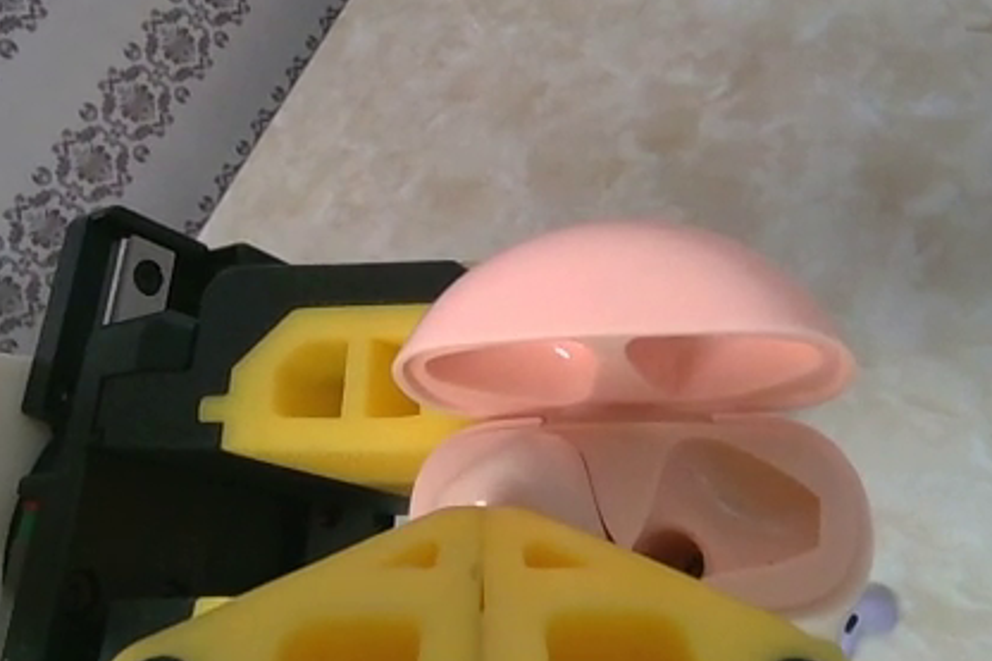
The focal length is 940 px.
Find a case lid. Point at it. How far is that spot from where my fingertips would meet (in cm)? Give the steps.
Where the fingertips would meet: pixel (486, 555), depth ≈ 9.3 cm
Case lid: pixel (599, 320), depth ≈ 9.2 cm
Ahead = object depth - fingertip depth = 9.2 - 9.3 = -0.1 cm
Right of the fingertips ≈ 1.1 cm
Down from the fingertips ≈ -2.4 cm
Distance = √(ahead² + right² + down²) = √((-0.1)² + 1.1² + (-2.4)²) = 2.6 cm
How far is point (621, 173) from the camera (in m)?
0.556
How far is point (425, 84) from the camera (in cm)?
69.5
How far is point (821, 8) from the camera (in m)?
0.549
